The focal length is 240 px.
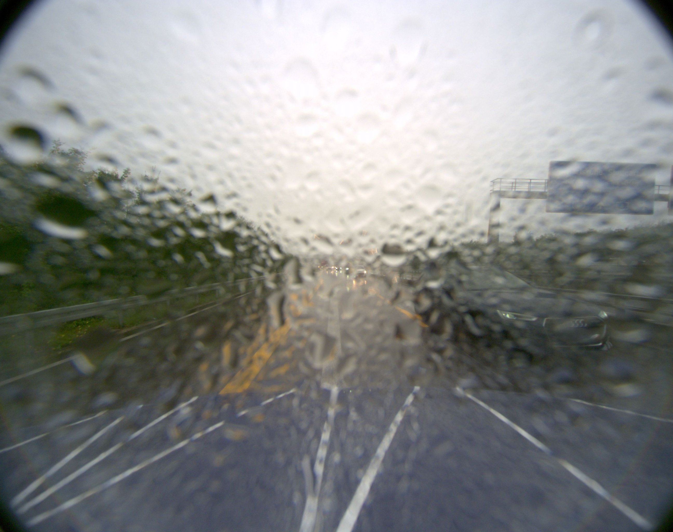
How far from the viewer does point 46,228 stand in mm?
7965

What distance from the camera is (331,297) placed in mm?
12309

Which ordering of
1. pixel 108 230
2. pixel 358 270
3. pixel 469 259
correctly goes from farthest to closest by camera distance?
pixel 469 259, pixel 358 270, pixel 108 230

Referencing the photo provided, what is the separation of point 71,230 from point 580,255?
57158 mm

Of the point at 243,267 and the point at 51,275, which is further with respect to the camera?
the point at 243,267

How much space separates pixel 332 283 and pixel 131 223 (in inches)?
573

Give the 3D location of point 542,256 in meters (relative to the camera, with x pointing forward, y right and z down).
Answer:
(42.61, 36.86, -2.16)

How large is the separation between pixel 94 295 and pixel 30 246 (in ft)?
8.76

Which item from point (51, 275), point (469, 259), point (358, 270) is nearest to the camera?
point (51, 275)

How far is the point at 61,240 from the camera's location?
8.21 meters

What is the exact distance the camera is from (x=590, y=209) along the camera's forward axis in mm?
20102

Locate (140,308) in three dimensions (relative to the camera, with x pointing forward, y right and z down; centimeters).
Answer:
(707, -589, 118)

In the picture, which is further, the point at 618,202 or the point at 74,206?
the point at 618,202

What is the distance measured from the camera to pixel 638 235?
31.6 meters

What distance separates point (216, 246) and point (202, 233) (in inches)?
118

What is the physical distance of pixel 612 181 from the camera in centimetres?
1986

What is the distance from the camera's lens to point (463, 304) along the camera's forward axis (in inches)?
184

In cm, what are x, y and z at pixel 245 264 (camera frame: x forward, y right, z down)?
(2832, -1111, -52)

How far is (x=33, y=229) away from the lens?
292 inches

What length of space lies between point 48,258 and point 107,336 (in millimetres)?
5072

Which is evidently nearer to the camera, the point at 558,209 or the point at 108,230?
the point at 108,230

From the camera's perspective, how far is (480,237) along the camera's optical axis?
210 feet

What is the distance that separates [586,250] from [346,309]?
159ft
